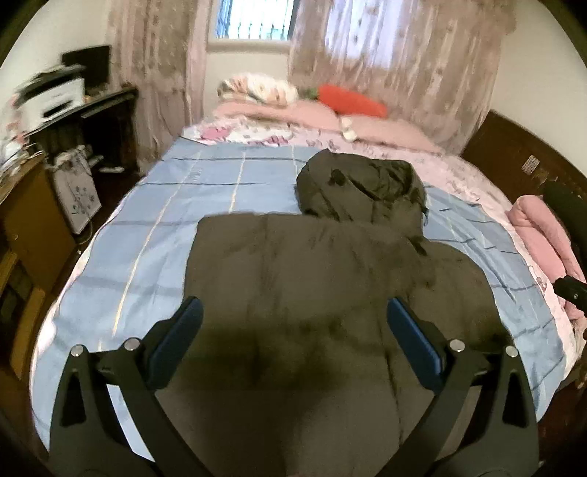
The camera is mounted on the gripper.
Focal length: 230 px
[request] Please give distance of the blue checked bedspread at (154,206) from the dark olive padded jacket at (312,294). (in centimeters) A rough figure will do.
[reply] around 41 cm
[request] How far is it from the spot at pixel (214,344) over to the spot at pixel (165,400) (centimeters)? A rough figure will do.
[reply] around 10 cm
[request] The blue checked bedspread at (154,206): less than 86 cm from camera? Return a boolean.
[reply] true
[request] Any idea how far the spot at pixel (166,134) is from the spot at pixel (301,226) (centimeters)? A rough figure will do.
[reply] around 146 cm
